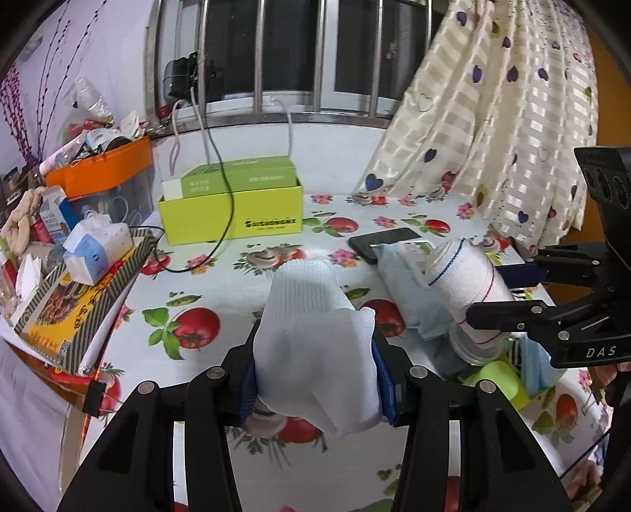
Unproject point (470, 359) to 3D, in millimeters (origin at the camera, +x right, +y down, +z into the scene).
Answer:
(157, 95, 193)

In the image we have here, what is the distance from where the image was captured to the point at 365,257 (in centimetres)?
40.2

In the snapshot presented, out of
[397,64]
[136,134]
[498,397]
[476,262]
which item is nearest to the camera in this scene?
[498,397]

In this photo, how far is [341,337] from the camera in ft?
0.272

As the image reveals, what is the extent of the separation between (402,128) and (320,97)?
21.4cm

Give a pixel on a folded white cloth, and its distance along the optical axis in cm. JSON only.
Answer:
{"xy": [311, 334], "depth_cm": 8.2}

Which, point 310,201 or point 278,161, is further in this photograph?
point 310,201

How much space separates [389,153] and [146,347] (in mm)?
628

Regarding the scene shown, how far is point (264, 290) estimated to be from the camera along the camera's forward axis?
338 millimetres

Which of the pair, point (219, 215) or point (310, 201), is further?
point (310, 201)

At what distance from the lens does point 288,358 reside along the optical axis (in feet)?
0.264

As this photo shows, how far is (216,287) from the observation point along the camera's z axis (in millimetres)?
337

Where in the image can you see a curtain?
(493, 118)

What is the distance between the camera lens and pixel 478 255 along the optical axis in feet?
0.448

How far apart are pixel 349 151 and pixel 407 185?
18.4 centimetres

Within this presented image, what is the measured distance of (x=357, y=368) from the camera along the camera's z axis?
77mm

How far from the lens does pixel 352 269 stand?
0.385 m

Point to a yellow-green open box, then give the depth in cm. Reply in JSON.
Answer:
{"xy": [197, 220], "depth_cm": 39.9}

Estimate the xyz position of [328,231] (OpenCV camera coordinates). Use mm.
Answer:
(30, -66, 480)

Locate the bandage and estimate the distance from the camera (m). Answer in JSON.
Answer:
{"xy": [465, 287], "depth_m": 0.132}

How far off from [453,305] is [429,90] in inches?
22.55

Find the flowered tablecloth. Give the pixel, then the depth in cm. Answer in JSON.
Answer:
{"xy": [244, 283], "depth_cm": 34.6}
